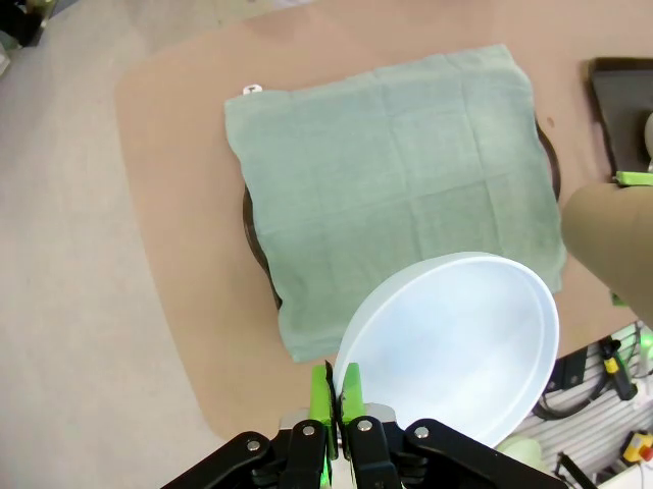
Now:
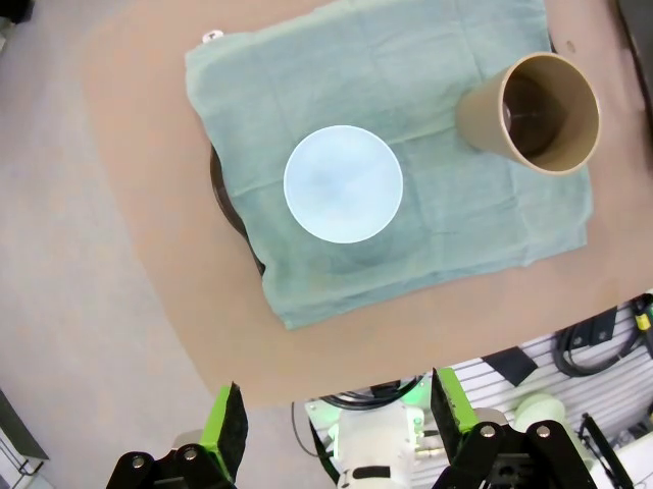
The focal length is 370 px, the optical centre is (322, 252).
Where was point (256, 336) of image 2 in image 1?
[265, 368]
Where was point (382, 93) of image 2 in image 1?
[396, 156]
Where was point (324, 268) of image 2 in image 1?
[337, 305]
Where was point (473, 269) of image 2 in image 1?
hidden
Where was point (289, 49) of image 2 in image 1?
[322, 111]
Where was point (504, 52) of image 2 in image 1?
[497, 127]
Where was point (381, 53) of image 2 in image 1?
[397, 122]
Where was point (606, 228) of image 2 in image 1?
[577, 277]
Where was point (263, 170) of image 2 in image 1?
[290, 214]
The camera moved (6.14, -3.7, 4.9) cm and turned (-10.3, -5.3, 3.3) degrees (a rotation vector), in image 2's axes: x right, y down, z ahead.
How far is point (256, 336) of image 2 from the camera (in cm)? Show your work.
Same point in image 1: (265, 368)
Lens distortion: small
Corrected for the turn = (265, 368) rotated by (10.3, 5.3, -3.3) degrees = (306, 299)
Disparity in x = 306 - 256 = 50 px
Pixels from centre = 306 - 322 = -16 px
Depth = (focal length · move right - pixels from centre · move ahead) / disparity = (370 · 6.14 - (-16) · 4.9) / 50 = (2271.8 - (-78.4)) / 50 = 2350.2 / 50 = 47.0 cm
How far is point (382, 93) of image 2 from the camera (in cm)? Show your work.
Same point in image 1: (396, 156)
Lens distortion: too large to triangulate
Depth ≈ 36.3 cm
